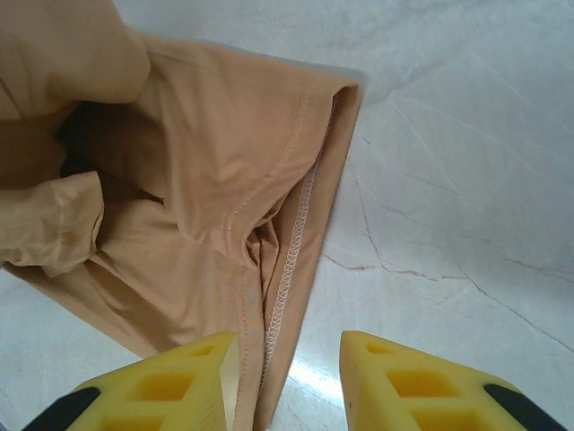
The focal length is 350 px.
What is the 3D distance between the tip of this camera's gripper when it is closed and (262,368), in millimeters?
102

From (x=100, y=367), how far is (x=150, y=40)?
8.76 inches

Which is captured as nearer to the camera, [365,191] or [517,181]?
[517,181]

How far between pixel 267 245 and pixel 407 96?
0.099 metres

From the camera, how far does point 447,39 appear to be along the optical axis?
155 millimetres

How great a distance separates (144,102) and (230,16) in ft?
0.241

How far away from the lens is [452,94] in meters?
0.154

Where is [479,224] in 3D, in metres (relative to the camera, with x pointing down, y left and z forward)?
(0.003, -0.082, 0.147)

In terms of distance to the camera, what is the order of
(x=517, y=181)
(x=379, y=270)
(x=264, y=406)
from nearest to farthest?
(x=517, y=181), (x=379, y=270), (x=264, y=406)

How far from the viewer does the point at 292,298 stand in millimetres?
179

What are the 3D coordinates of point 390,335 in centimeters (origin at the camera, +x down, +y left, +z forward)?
(5.4, -4.9, 16.1)

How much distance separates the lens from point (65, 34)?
15.3 cm

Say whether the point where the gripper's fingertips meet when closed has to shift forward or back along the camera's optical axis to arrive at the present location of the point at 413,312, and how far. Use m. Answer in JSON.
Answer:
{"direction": "forward", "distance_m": 0.064}

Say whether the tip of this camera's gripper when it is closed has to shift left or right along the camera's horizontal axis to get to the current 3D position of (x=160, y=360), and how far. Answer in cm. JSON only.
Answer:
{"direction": "left", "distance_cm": 2.7}

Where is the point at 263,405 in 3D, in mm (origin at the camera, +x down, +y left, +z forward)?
(99, 10, 185)

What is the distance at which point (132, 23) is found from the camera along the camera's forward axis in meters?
0.251

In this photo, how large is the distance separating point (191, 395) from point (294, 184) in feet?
0.414

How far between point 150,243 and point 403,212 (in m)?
0.148

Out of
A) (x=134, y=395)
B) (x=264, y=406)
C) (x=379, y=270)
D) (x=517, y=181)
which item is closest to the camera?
(x=134, y=395)

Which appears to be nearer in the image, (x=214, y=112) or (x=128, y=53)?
(x=128, y=53)

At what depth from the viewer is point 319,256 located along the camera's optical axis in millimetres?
177

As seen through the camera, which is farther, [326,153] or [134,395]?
[326,153]

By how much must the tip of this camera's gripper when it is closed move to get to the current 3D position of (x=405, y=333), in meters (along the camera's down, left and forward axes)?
(0.017, -0.054, 0.065)

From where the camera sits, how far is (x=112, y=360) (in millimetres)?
243

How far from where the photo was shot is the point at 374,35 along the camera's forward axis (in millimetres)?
171

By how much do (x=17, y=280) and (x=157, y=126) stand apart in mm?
209

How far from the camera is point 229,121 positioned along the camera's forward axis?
19.3 centimetres
